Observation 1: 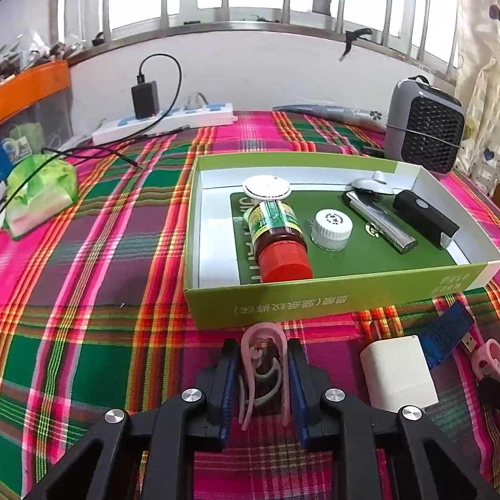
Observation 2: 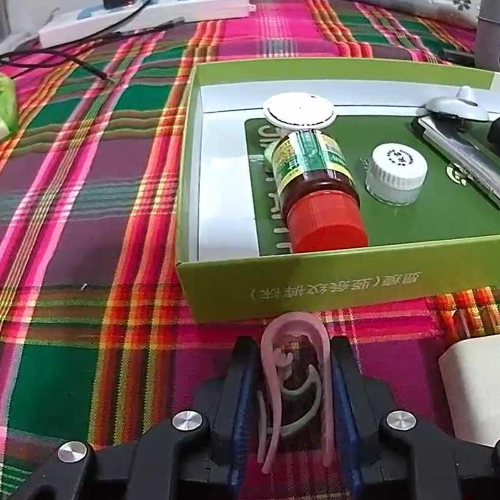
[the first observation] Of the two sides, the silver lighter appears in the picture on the right.
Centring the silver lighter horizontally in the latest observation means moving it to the left.
